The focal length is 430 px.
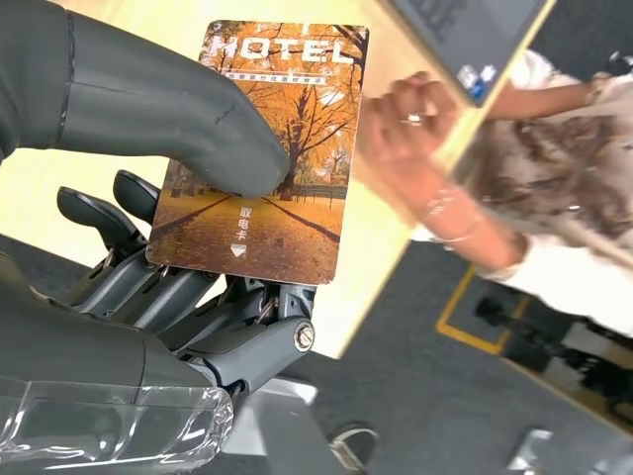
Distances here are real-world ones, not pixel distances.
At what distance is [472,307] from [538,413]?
1.174m

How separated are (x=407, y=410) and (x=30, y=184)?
2055 millimetres

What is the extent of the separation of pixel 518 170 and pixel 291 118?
2.504 feet

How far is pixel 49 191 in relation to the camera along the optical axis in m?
0.321

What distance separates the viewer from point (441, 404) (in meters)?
2.180

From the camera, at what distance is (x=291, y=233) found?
12.4 centimetres

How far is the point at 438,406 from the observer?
2175mm

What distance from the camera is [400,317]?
6.031 ft

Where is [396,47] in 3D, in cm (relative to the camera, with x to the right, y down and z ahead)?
(8.3, -20.2, 46.4)

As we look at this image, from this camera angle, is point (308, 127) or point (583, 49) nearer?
point (308, 127)

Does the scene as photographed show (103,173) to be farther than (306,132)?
Yes

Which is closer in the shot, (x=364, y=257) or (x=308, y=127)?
(x=308, y=127)

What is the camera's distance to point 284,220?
0.409 feet

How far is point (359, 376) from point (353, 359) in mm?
103

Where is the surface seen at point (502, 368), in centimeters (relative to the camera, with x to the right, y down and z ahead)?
(98.9, 70.2, 235.9)

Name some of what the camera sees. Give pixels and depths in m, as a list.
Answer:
- hotel room key (315, 148): 0.128 m

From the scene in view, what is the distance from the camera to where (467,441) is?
7.958ft

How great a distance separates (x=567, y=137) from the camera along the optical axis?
77.7cm
